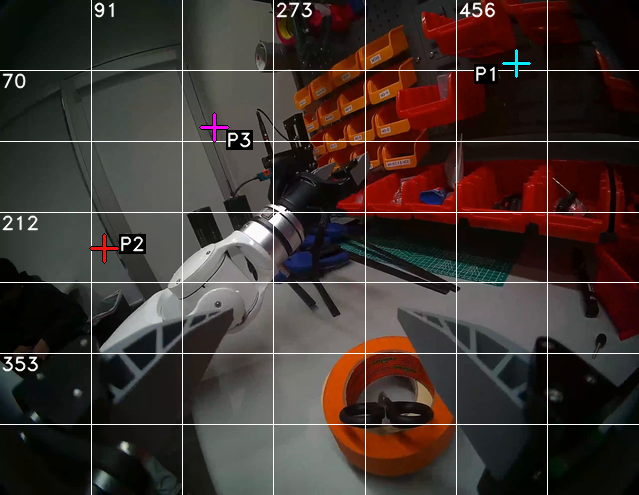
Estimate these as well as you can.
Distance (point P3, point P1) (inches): 89.6
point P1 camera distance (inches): 12.5
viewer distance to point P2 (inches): 70.1
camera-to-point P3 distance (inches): 81.4
